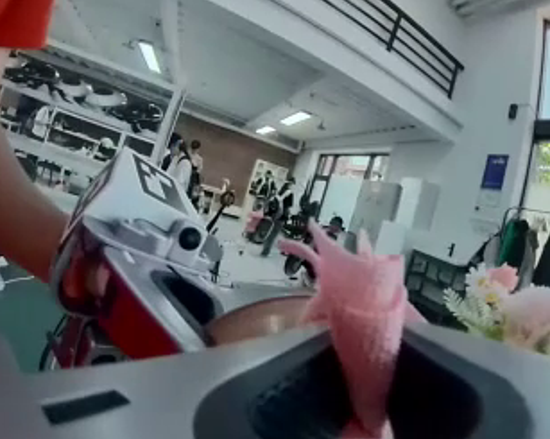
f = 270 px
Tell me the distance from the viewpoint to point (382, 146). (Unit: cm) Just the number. 447
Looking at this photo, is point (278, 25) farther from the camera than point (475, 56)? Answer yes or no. no
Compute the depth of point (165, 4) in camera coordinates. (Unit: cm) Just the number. 252
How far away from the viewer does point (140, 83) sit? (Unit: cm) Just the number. 240
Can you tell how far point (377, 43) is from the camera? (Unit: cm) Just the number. 247
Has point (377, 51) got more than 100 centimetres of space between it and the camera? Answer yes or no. yes
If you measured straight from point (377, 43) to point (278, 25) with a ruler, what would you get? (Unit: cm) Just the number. 112
